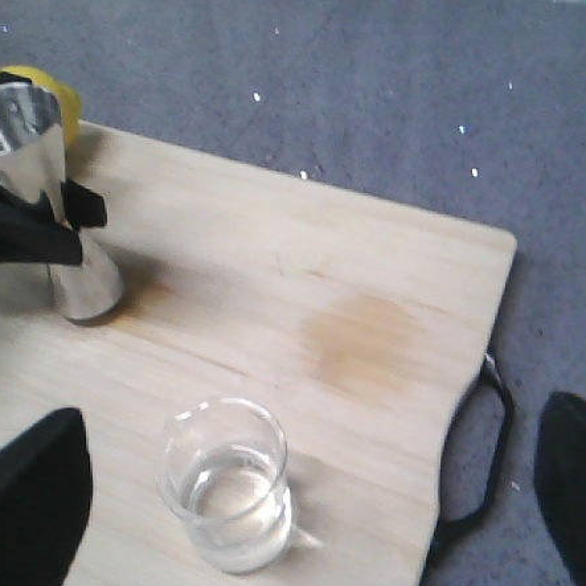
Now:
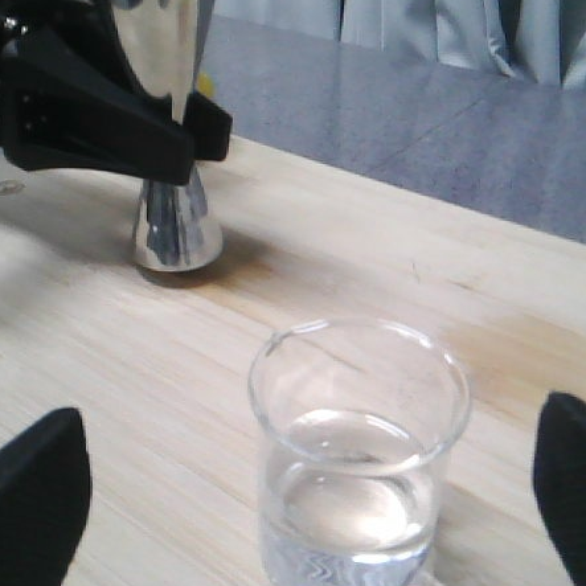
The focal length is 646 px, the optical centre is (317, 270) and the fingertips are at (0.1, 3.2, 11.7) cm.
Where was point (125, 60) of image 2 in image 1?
[2, 189]
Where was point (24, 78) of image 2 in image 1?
out of view
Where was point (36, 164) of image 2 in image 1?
out of view
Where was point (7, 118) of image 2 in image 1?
out of view
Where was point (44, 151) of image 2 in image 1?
out of view
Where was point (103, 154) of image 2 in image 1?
[7, 249]
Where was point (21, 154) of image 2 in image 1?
out of view
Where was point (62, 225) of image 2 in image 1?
out of view
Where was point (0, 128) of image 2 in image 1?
out of view
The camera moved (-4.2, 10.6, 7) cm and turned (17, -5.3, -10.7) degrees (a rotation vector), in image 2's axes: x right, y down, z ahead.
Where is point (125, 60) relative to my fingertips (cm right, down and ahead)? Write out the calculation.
Same point in image 1: (2, 189)
Lens distortion: small
Corrected for the turn = (2, 189) rotated by (-17, 5.3, 10.7) degrees = (76, 331)
Disparity in y = 331 - 60 = 271 px
Pixels from centre = 331 - 270 = 61 px
Depth = (focal length * move down - pixels from centre * move ahead) / disparity = (646 * 10.6 - 61 * 7) / 271 = (6847.6 - 427) / 271 = 6420.6 / 271 = 23.7 cm
Right of the camera = (x - centre x) * depth / focal length = (125 - 317) * 23.7 / 646 = -7.0 cm
Down from the camera = (y - centre y) * depth / focal length = (60 - 270) * 23.7 / 646 = -7.7 cm
Offset = (right, down, depth) - fingertips = (-7.0, -7.7, 23.7) - (0.1, 3.2, 11.7) = (-7.1, -10.9, 12.0) cm
Is that point where the fingertips would close? no
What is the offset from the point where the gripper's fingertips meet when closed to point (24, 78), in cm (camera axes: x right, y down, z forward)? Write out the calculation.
Same point in image 1: out of view, so can't triangulate
Depth by eye: about 23.1 cm
Right of the camera = (x - centre x) * depth / focal length = (24 - 317) * 23.1 / 646 = -10.5 cm
Down from the camera = (y - centre y) * depth / focal length = (78 - 270) * 23.1 / 646 = -6.9 cm
Offset = (right, down, depth) - fingertips = (-10.5, -6.9, 23.1) - (0.1, 3.2, 11.7) = (-10.6, -10.1, 11.4) cm
Is that point where the fingertips would close? no
